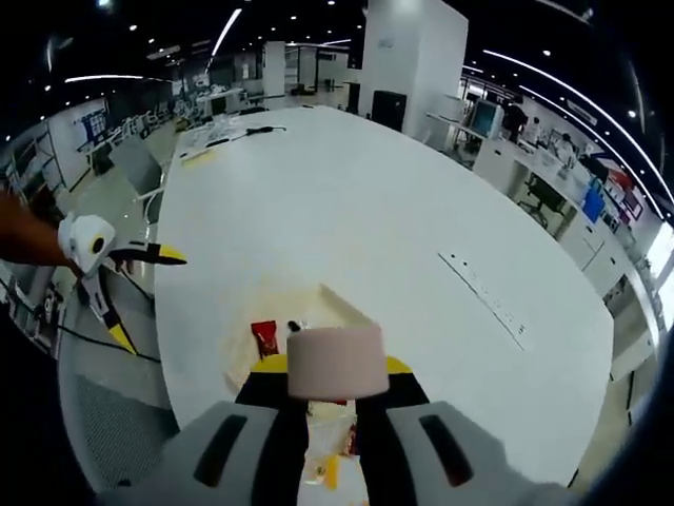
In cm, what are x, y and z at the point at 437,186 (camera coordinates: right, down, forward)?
(35.4, -23.9, 67.6)

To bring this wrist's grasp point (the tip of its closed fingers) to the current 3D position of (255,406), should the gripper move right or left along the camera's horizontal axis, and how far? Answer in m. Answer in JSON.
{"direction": "left", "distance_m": 0.037}

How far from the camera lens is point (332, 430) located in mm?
224

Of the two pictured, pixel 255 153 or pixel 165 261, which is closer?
pixel 165 261

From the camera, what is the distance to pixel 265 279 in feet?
1.255

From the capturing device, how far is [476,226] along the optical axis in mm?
541

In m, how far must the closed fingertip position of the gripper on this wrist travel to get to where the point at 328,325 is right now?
0.206

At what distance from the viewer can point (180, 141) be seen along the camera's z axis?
38.89 inches

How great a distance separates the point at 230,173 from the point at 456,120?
2500 mm

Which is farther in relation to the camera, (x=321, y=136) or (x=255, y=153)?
(x=321, y=136)

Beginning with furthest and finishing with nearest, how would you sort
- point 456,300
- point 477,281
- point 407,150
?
point 407,150
point 477,281
point 456,300

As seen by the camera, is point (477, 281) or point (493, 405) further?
point (477, 281)

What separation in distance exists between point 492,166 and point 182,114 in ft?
22.461

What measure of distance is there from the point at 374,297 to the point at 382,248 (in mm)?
125

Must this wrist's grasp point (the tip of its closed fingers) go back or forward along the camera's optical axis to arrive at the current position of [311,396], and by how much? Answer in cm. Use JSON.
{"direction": "back", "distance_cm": 7.3}

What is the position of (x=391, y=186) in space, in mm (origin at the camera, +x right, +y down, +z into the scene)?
(174, -213, 638)

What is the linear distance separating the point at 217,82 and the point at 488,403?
702.6 centimetres

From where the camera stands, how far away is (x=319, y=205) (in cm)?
54.2

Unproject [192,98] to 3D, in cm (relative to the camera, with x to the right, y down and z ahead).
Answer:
(-379.0, -420.9, 390.2)

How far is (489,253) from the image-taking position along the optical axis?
0.467 meters

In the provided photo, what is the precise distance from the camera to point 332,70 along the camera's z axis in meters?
4.635

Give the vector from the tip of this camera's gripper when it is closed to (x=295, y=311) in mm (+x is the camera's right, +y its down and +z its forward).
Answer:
(-72, 32, 212)

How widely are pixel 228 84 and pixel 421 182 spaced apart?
6462 mm

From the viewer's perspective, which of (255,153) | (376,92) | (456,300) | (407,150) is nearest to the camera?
(456,300)

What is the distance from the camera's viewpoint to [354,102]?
2.945 m

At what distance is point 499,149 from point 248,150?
2.177 m

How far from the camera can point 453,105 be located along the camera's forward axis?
1.784 metres
